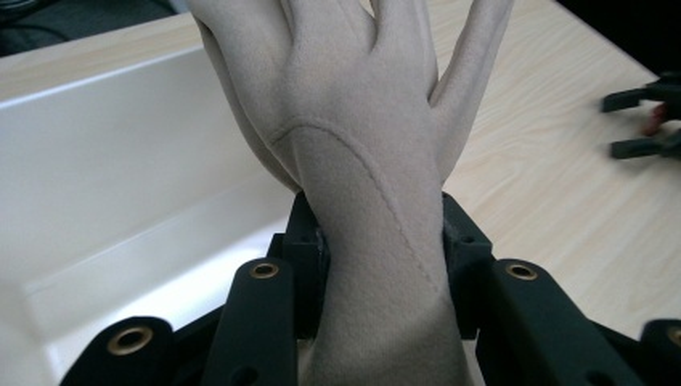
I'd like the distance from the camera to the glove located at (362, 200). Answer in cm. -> about 8 centimeters
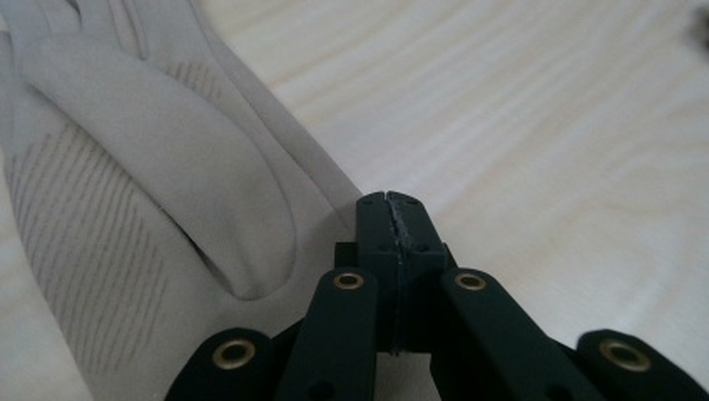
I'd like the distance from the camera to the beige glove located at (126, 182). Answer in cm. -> about 10 centimeters
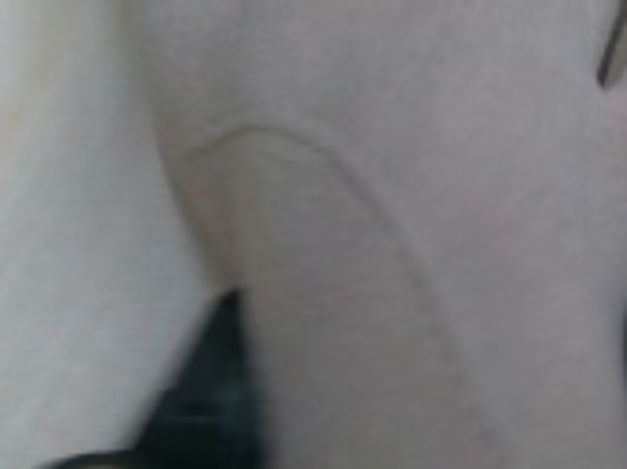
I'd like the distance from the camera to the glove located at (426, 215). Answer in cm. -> about 9 centimeters
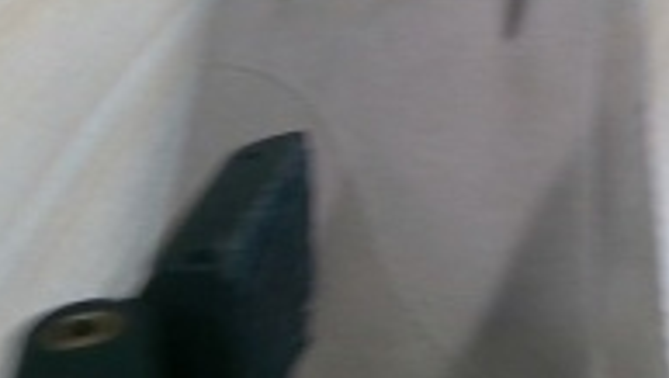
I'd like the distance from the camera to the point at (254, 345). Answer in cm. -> about 8 centimeters
